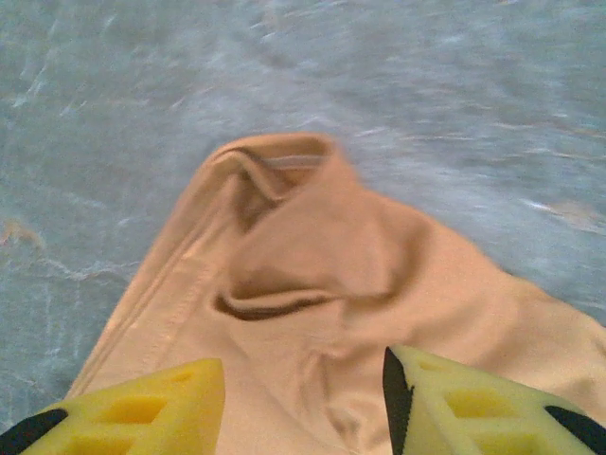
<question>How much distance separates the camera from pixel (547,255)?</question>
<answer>~16.2 centimetres</answer>
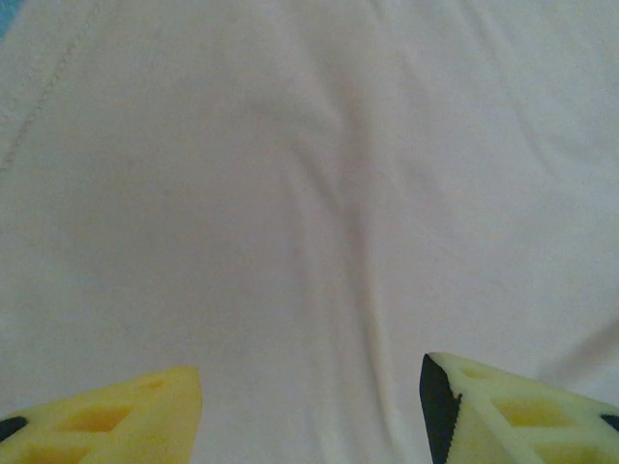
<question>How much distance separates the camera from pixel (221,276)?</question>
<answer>~14.1 centimetres</answer>
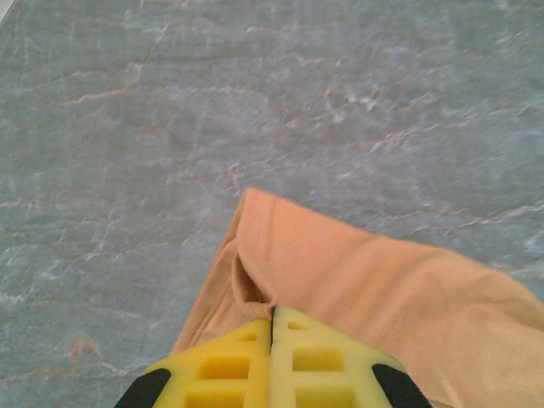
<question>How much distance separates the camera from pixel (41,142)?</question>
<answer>~23.9 centimetres</answer>
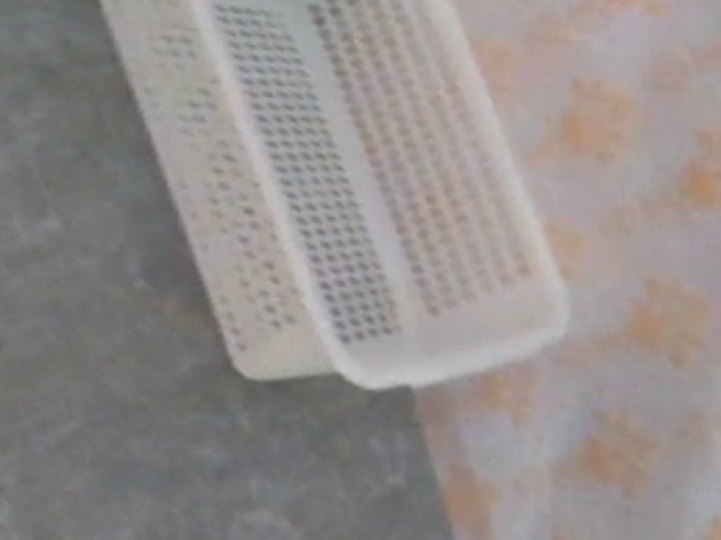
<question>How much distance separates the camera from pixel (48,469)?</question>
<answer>~52.9 centimetres</answer>
